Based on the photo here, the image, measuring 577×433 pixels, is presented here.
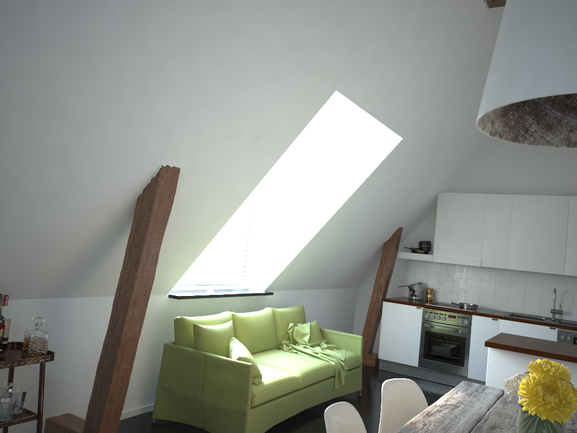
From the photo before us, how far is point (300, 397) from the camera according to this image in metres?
4.11

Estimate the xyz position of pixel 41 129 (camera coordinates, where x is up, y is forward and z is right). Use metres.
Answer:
(0.41, 2.36, -1.16)

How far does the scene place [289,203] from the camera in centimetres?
535

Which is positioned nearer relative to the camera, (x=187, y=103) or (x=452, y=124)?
(x=187, y=103)

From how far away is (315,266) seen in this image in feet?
19.1

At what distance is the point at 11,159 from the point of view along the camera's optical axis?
237cm

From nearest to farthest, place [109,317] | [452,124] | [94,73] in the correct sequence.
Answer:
[94,73] < [109,317] < [452,124]

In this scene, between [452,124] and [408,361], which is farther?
[408,361]

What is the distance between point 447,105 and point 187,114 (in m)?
2.93

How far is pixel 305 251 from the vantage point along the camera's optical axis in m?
5.30

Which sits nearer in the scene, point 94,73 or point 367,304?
point 94,73

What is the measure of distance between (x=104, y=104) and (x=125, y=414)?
254 cm

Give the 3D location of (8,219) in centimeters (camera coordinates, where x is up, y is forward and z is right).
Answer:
(-1, 262, -147)

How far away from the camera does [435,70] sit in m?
4.20

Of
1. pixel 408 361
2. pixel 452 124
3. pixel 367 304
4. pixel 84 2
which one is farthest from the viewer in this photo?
pixel 367 304

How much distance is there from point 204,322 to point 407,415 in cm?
194

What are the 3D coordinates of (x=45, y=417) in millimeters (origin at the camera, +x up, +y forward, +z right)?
(-1331, 3312, -1611)

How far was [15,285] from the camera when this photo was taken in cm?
301

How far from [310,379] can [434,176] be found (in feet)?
9.92

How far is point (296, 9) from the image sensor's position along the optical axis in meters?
2.77

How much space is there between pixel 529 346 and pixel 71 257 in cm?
320

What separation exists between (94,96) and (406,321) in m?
4.95

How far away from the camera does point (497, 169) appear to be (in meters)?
6.63
